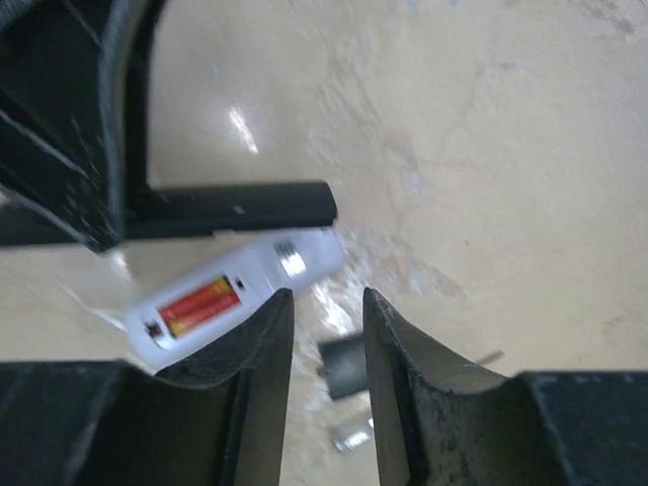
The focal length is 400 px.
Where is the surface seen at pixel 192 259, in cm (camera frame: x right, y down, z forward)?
(-9.2, 0.7, 26.3)

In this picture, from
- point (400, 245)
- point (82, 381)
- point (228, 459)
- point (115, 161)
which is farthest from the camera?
point (400, 245)

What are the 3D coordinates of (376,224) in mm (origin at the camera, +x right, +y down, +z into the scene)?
(32, -18, 286)

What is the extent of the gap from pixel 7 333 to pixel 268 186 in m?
0.192

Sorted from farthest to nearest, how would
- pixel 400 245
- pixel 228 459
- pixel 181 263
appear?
pixel 400 245 > pixel 181 263 > pixel 228 459

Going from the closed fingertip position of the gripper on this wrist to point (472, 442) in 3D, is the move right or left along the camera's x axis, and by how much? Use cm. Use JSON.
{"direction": "right", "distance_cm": 1.8}

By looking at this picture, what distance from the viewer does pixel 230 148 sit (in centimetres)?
27.6

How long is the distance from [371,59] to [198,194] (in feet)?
0.633

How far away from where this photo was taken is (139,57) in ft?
0.516

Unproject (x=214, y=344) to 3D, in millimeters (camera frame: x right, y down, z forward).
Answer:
(-27, 22, 92)

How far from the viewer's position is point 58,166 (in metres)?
0.137

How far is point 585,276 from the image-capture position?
30.9 centimetres

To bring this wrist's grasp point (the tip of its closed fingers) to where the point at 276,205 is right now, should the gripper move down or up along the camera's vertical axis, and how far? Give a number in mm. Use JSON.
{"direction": "up", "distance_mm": 38}

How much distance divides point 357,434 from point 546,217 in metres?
0.217

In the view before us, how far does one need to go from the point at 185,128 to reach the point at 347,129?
0.374 feet

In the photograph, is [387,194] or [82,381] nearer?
[82,381]

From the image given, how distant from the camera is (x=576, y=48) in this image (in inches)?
13.24

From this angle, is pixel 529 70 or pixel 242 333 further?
pixel 529 70

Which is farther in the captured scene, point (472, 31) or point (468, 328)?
point (472, 31)

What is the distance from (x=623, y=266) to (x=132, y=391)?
37.6 centimetres

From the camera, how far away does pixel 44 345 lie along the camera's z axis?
24.2 cm

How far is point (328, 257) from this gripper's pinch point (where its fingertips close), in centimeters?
11.0

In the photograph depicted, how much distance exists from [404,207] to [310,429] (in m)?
0.167

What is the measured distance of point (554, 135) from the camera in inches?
12.65

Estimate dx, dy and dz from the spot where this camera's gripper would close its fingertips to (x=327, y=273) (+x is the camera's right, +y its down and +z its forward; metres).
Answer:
(-0.002, -0.002, 0.114)

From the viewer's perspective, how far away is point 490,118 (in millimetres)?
313

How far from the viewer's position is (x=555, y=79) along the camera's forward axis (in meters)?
0.329
